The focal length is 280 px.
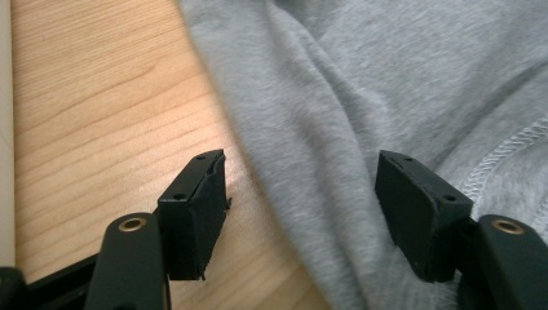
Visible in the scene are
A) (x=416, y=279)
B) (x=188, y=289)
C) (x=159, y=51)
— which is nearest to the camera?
(x=416, y=279)

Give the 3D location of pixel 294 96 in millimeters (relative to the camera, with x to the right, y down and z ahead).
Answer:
(7, -22, 103)

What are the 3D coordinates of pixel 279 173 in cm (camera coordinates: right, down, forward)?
(0.2, 0.6, 9.3)

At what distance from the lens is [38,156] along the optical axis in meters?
0.11

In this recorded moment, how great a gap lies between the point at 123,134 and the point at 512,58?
6.49 inches

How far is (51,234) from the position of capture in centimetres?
10.0

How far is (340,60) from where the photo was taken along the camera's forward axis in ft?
0.38

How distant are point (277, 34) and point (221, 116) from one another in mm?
43

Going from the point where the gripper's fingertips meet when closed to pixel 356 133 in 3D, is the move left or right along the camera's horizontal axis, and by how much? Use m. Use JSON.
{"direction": "right", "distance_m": 0.020}

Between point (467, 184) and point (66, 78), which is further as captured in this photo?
point (66, 78)

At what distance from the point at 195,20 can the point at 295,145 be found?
9.6 cm

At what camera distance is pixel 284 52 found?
114 millimetres

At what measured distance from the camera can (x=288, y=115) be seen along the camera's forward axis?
101 mm

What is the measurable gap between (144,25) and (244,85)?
84 mm

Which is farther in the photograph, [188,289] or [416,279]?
[188,289]

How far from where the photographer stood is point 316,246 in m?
0.08

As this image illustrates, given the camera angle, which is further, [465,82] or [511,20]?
[511,20]

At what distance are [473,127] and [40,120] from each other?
17.4 cm

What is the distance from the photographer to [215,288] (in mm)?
94

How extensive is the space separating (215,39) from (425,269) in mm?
126

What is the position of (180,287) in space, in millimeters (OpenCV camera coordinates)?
(-32, 45, 94)

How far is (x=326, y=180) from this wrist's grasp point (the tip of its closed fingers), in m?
0.02

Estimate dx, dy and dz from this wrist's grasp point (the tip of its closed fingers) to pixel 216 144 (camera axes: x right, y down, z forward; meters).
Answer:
(-0.034, -0.012, 0.005)

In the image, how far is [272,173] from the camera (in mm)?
94

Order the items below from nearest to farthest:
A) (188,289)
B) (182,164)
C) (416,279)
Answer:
(416,279) < (188,289) < (182,164)

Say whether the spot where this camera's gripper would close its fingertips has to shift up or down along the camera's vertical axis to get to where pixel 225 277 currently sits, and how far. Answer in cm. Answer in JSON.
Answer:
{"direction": "down", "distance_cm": 3.4}

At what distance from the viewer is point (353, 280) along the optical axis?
3.14 inches
